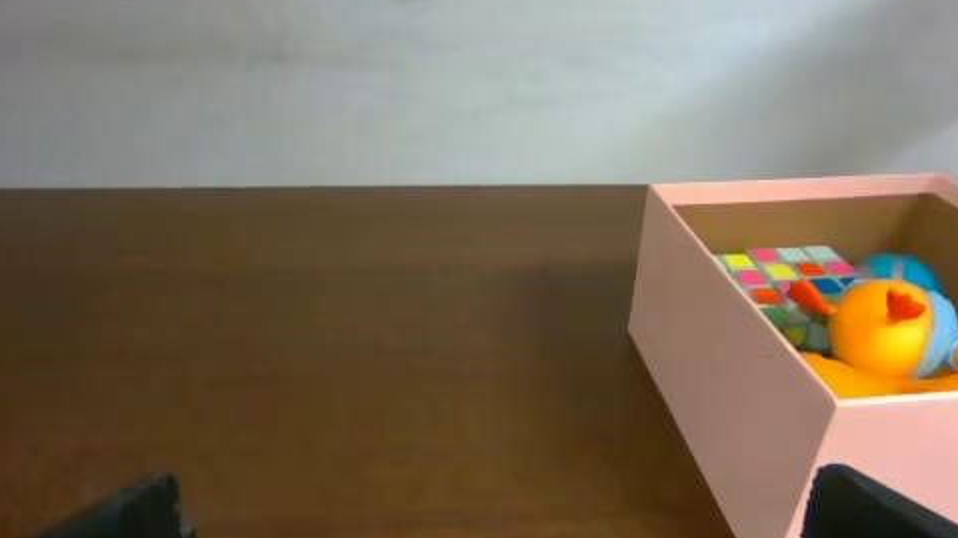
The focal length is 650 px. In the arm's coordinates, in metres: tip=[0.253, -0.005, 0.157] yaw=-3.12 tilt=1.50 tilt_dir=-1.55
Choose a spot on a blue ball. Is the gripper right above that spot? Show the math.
Blue ball: at (891, 265)
Spot straight below the gripper: below the picture
Error right in the picture ≈ 0.231 m
Error up in the picture ≈ 0.271 m
Picture right, in the arm's axes = (cos(yaw), sin(yaw)) = (cos(-3.12), sin(-3.12)) = (-1.000, -0.022)
Picture up, in the arm's axes = (-sin(yaw), cos(yaw)) = (0.022, -1.000)
Move = error right × picture right + error up × picture up = 0.231 × (-1.000, -0.022) + 0.271 × (0.022, -1.000) = (-0.225, -0.276) m
Goal = tip + move = (0.253, -0.005) + (-0.225, -0.276) = (0.028, -0.281) m
Length of the move = √((-0.225)² + (-0.276)²) = 0.356 m
Lined up (within 0.02 m)? 0.356 ≥ 0.02, so no
